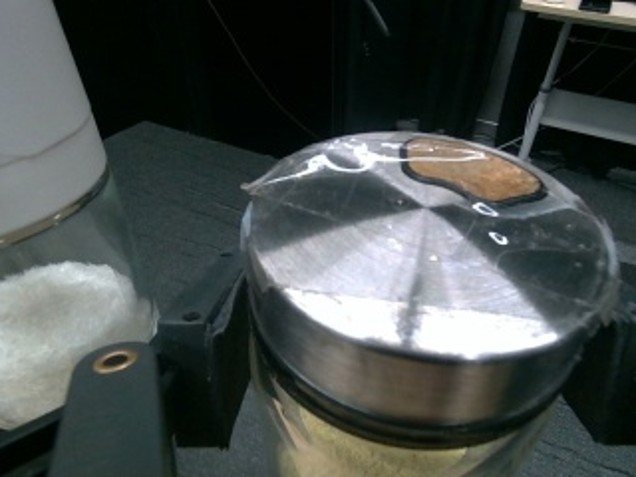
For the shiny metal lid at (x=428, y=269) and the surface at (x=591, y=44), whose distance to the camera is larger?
surface at (x=591, y=44)
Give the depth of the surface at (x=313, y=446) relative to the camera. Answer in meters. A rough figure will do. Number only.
0.07
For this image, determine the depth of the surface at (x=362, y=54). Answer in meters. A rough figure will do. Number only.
1.68
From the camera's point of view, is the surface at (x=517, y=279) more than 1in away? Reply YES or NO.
YES
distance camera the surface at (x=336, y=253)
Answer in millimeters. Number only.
71
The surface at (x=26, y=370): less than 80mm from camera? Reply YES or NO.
NO
